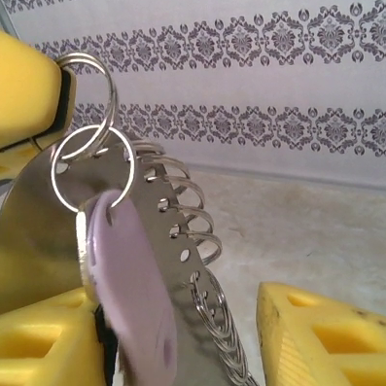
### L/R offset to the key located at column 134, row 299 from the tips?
left 1.1 centimetres

